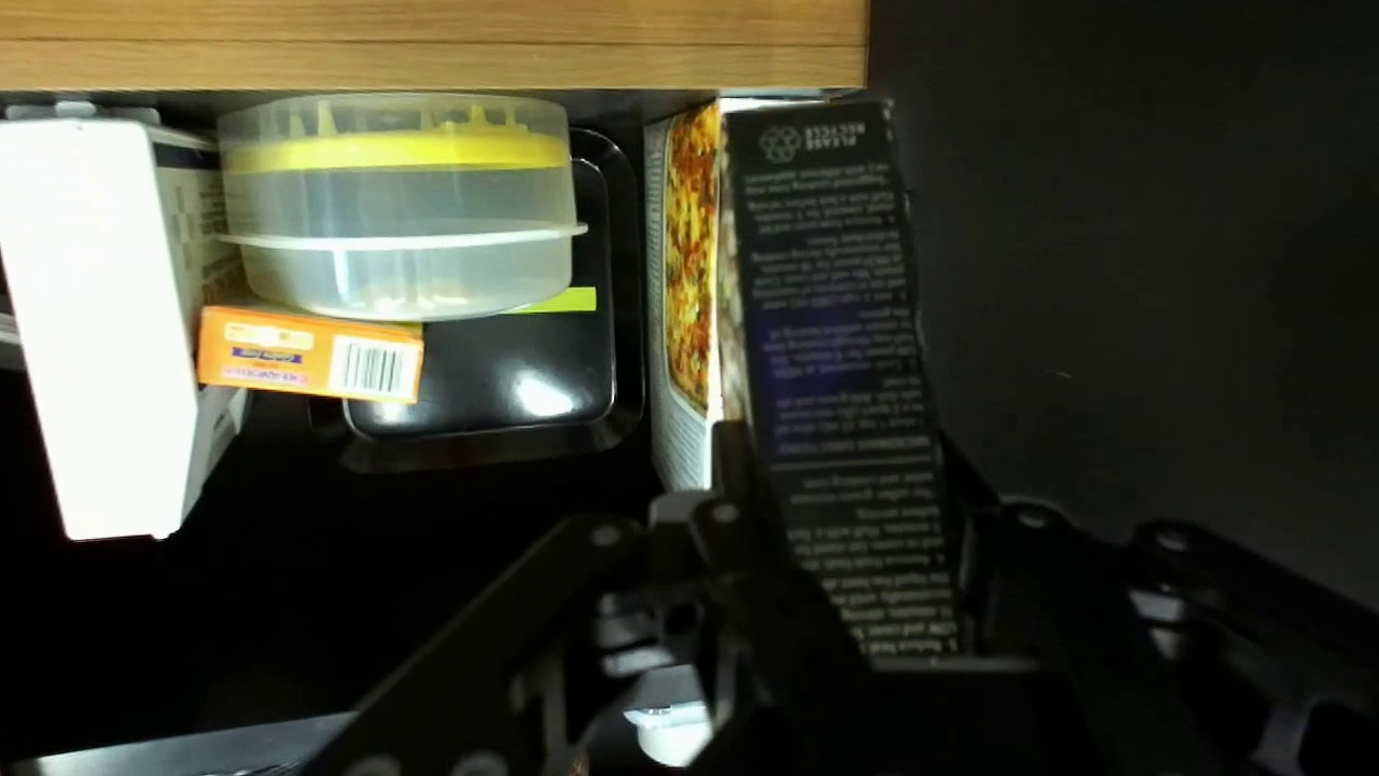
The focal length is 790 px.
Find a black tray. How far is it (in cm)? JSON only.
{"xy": [540, 365], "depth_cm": 64.4}
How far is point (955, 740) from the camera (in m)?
0.083
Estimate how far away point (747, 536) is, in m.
0.120
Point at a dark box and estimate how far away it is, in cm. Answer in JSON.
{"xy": [831, 313], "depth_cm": 14.3}
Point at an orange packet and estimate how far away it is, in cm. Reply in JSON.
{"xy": [312, 356], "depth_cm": 40.1}
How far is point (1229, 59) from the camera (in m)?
0.202
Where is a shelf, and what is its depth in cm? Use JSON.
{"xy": [430, 50], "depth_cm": 34.3}
